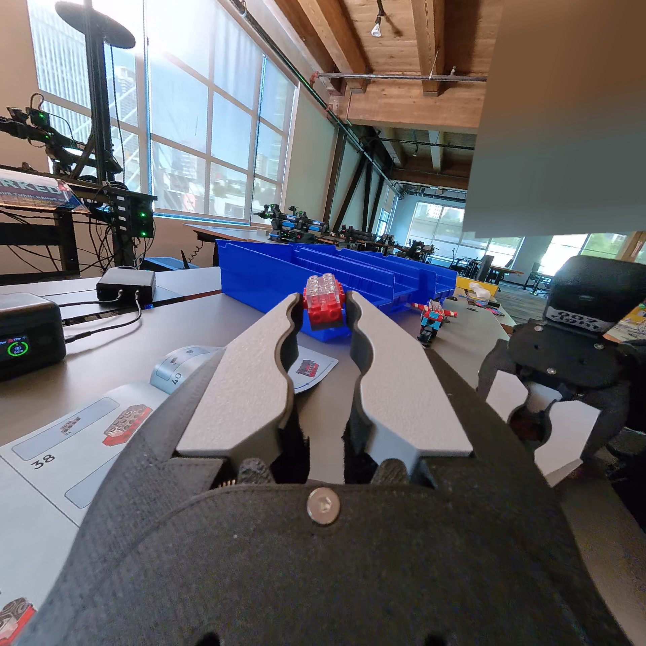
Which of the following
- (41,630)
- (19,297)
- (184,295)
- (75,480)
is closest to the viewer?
(41,630)

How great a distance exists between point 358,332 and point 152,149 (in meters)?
3.372

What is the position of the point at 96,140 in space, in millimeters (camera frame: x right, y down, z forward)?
(-1010, -813, 1207)

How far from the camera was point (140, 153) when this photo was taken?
247.0 centimetres

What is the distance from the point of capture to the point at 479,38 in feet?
10.743

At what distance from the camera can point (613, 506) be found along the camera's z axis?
0.226 metres

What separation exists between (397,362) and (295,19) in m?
4.864

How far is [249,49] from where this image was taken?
10.253 ft

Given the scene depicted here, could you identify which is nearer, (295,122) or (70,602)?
(70,602)

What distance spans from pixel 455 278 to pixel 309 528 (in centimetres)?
94.3

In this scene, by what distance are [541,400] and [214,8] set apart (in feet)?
13.524

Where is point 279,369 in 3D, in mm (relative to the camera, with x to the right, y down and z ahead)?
(-14, 15, 86)

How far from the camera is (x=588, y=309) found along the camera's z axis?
191mm

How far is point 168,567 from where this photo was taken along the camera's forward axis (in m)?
0.043

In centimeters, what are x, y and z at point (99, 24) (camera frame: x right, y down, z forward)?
(-138.4, -184.9, 168.0)

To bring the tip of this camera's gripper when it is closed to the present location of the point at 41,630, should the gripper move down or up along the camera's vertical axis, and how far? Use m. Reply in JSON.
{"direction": "down", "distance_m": 0.062}

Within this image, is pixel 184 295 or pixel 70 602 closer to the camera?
pixel 70 602

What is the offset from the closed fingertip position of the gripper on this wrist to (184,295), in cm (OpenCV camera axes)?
(-25.4, -3.4, 34.6)

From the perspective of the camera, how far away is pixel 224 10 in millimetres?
2720

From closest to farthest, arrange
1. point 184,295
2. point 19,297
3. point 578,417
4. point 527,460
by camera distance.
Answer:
point 527,460 < point 578,417 < point 19,297 < point 184,295

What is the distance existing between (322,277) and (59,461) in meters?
0.199

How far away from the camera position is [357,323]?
0.107 meters

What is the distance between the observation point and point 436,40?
3.135m

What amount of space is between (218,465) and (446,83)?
5.770m

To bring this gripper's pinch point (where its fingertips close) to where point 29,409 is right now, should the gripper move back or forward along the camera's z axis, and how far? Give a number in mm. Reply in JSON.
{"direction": "forward", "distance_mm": 53}

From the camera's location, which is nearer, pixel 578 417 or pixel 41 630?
pixel 41 630

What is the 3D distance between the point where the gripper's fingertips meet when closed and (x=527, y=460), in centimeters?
11.2
